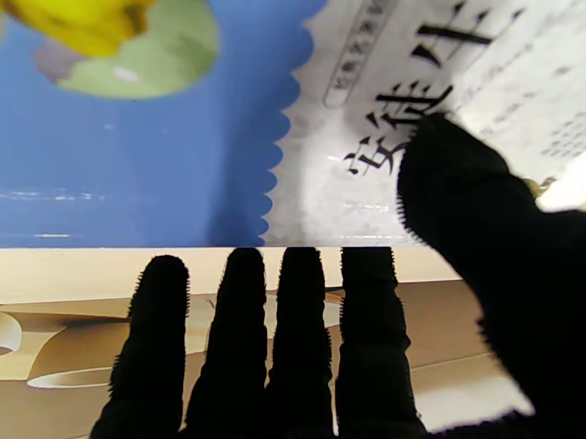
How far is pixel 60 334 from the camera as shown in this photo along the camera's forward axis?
33.7cm

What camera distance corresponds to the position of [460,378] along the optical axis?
362mm

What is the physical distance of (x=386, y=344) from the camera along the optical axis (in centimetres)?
11.5

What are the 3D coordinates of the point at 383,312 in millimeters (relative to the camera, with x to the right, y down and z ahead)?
(33, 34, 121)

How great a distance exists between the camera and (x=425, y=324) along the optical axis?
15.35 inches

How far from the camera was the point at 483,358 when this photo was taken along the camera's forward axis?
37.5 cm

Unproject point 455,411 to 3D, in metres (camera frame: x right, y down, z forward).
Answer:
(0.174, 0.206, 0.346)

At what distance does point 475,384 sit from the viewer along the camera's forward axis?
36.1cm

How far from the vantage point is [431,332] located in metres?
0.385

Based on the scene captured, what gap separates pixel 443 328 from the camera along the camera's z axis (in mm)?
389

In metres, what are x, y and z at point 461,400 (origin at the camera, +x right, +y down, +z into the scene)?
(0.184, 0.197, 0.352)

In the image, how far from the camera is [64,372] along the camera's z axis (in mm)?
314
